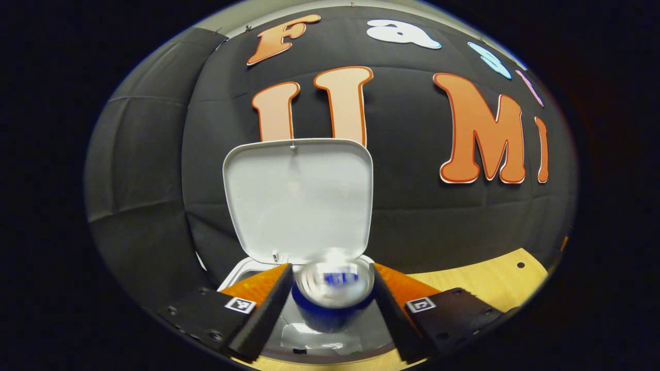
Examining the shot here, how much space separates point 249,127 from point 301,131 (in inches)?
7.34

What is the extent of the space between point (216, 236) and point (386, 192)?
0.583 meters

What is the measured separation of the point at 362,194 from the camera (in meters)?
0.227

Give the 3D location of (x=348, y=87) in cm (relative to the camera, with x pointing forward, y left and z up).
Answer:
(31.1, -4.4, 26.4)

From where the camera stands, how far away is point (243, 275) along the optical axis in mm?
206

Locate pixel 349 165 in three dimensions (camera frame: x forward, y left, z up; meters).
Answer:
(0.213, -0.026, 0.034)

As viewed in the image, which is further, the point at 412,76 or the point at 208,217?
the point at 208,217

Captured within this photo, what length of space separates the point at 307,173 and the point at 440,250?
0.484 meters

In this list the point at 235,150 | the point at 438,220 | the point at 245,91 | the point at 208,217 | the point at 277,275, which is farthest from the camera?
the point at 208,217

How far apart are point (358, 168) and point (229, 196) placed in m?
0.187

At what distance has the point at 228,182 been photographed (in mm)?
202

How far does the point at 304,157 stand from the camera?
206 millimetres

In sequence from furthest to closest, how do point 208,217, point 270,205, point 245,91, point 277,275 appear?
1. point 208,217
2. point 245,91
3. point 270,205
4. point 277,275

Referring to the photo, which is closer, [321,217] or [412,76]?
[321,217]

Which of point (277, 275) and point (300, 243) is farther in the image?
point (300, 243)

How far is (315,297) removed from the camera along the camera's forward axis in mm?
93

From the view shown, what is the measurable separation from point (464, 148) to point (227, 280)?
0.557 metres

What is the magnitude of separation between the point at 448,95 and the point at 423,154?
0.642 ft

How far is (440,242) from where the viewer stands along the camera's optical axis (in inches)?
15.23

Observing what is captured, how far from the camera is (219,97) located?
0.408 m

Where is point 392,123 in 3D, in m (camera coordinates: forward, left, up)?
(0.322, -0.140, 0.163)

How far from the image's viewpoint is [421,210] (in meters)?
0.365

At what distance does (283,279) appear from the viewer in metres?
0.105
